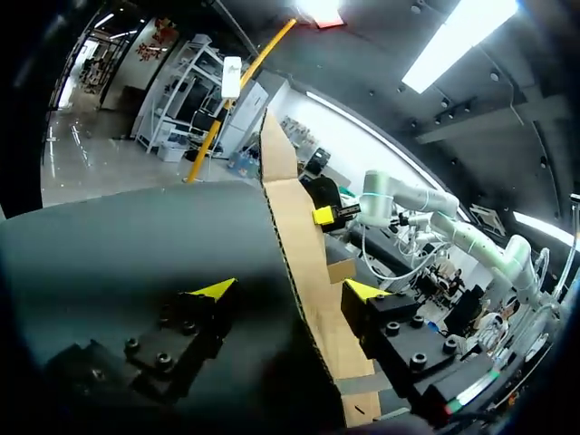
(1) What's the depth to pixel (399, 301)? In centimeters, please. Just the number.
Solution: 6.8
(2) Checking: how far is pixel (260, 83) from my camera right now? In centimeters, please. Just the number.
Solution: 413.5
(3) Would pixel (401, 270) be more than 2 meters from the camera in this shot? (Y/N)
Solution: N.
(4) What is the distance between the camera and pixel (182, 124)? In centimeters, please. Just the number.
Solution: 238.5
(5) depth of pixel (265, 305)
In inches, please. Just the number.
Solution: 10.6
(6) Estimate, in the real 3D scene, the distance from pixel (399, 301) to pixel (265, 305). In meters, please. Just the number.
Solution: 0.245
